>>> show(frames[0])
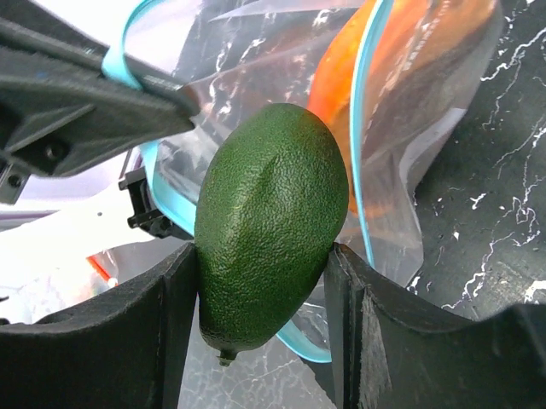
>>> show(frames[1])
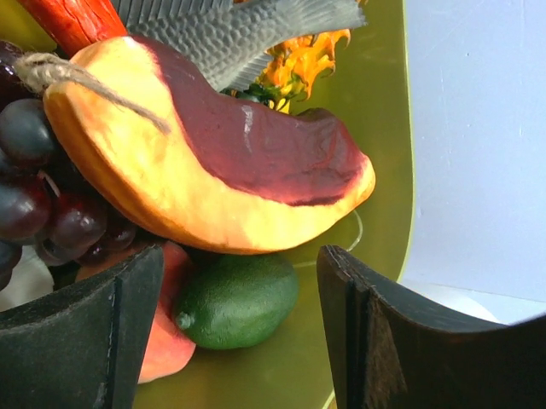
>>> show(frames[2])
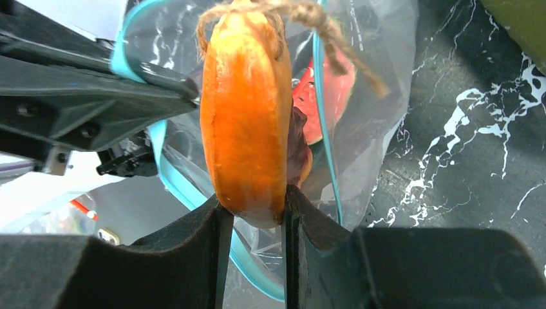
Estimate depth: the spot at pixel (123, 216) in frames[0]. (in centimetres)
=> 40.2 centimetres
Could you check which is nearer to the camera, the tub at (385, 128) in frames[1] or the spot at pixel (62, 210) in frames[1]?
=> The spot at pixel (62, 210) in frames[1]
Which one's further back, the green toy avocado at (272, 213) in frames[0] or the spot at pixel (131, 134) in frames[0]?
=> The spot at pixel (131, 134) in frames[0]
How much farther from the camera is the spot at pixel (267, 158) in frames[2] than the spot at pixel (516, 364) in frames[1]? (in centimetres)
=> 5.0 centimetres
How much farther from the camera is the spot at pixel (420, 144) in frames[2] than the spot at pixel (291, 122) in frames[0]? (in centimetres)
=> 16.6 centimetres
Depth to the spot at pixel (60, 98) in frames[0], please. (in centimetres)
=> 13.4 centimetres
